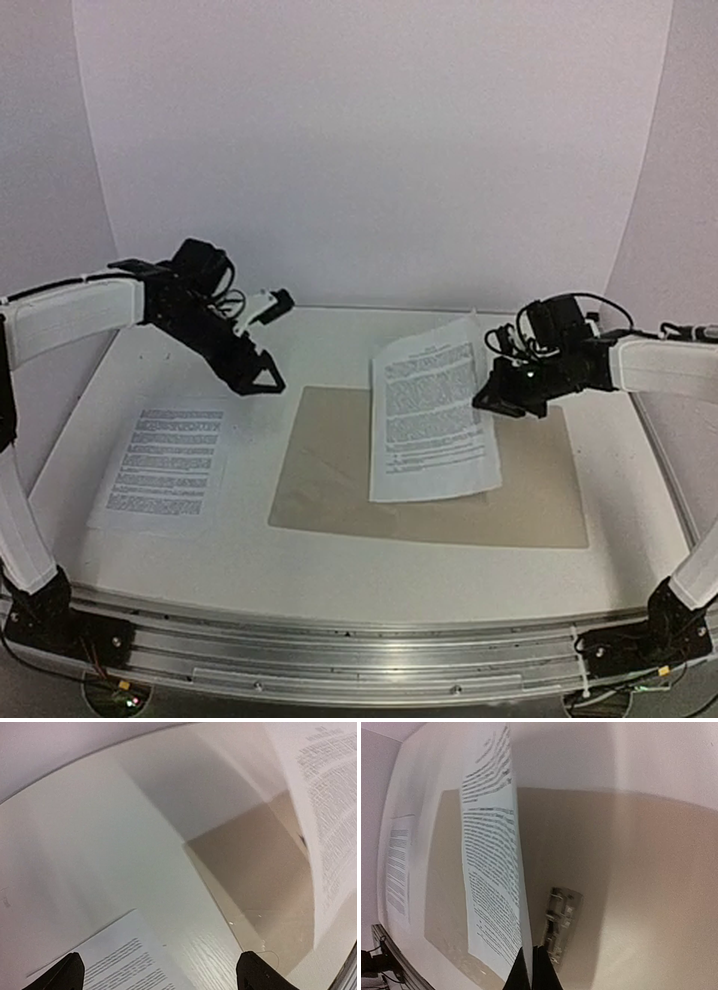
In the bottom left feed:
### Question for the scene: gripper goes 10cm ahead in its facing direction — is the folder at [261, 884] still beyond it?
Yes.

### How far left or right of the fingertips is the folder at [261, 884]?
17.9cm right.

